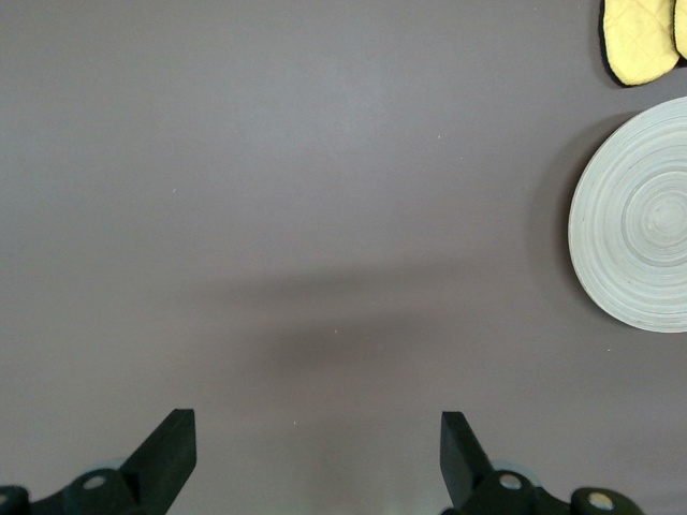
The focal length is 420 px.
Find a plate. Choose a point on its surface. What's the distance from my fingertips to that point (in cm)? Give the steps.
Where the fingertips would meet: at (320, 419), depth ≈ 16.4 cm
Plate: at (628, 211), depth ≈ 52.9 cm
Ahead = object depth - fingertip depth = 52.9 - 16.4 = 36.5 cm
Right of the fingertips ≈ 37.2 cm
Down from the fingertips ≈ -12.7 cm
Straight-line distance = √(ahead² + right² + down²) = √(36.5² + 37.2² + (-12.7)²) = 53.6 cm
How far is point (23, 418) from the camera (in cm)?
58.4
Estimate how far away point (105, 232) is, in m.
0.537
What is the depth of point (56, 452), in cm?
59.5
